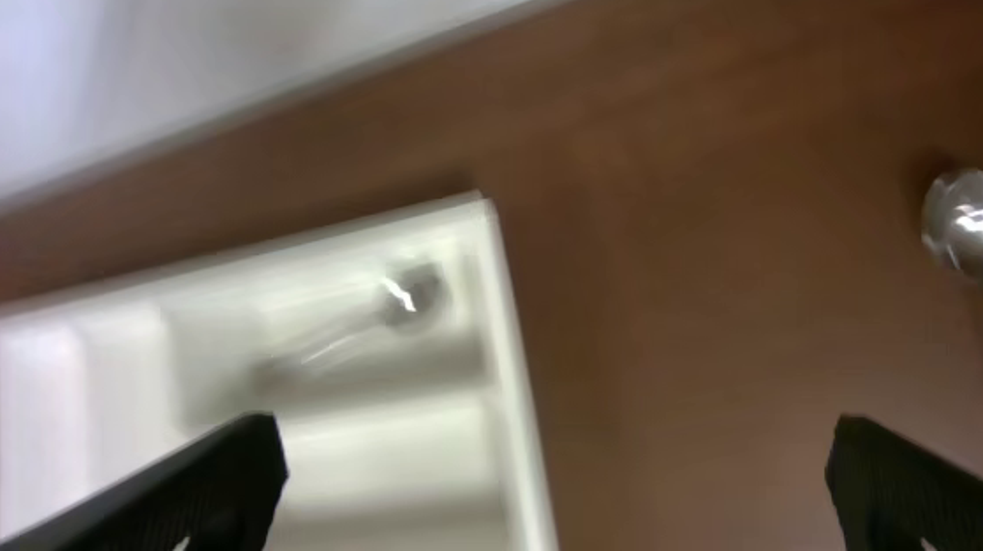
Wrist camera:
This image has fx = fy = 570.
Which direction, left or right, aligns the end effector with the shiny metal spoon at (980,240)?

right

Forward gap along the gripper's pointing direction between gripper tips and the shiny metal spoon at (980,240) (millimetres)? Leave out the unit.

222

